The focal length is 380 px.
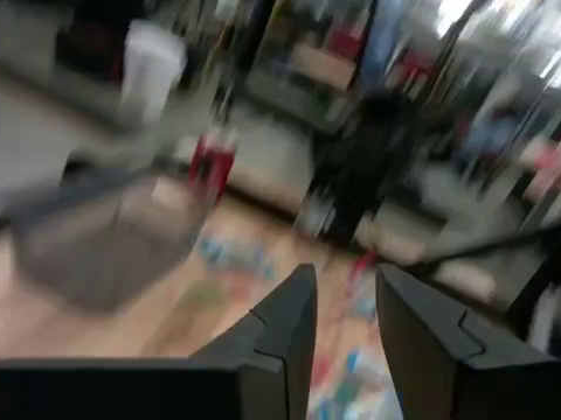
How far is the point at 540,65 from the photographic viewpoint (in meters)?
3.23

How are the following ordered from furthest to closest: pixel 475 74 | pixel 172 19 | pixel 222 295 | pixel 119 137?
1. pixel 172 19
2. pixel 475 74
3. pixel 119 137
4. pixel 222 295

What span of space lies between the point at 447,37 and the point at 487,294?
317.0 centimetres

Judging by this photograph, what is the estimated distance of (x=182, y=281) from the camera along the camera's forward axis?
1.606 ft

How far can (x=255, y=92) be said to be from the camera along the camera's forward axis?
1.04 meters

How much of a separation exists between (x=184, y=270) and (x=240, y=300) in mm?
85

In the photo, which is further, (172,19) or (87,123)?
(172,19)

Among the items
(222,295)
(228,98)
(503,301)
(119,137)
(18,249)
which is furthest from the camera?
(119,137)

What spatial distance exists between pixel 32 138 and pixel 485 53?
3.64 meters

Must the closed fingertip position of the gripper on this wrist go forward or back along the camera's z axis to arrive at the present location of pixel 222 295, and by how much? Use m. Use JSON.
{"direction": "forward", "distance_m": 0.383}

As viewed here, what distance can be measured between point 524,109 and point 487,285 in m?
3.36

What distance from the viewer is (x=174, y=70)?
3.53 meters

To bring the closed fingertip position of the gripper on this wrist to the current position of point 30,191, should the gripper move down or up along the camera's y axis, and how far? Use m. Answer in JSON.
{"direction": "up", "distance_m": 0.039}

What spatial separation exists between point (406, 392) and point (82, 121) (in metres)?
3.41

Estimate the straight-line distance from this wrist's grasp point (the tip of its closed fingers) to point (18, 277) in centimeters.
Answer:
42.3

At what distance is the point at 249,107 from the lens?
41.87 inches

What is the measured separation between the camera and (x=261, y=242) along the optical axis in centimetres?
63.4

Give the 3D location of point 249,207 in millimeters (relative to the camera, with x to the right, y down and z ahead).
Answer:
(-57, -5, 730)

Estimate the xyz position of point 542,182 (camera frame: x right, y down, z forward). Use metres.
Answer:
(2.418, -0.253, 3.277)

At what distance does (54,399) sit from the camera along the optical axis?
0.04 m

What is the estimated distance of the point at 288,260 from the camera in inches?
24.24

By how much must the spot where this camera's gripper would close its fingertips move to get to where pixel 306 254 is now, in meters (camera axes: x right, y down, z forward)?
(0.027, 0.058, 0.543)

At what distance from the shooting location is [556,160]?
126.39 inches

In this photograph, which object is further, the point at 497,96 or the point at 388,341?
the point at 497,96

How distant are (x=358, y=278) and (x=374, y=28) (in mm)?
642

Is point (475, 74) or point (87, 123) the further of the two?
point (475, 74)

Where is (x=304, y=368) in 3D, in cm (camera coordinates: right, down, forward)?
(0.5, 3.3, 7.8)
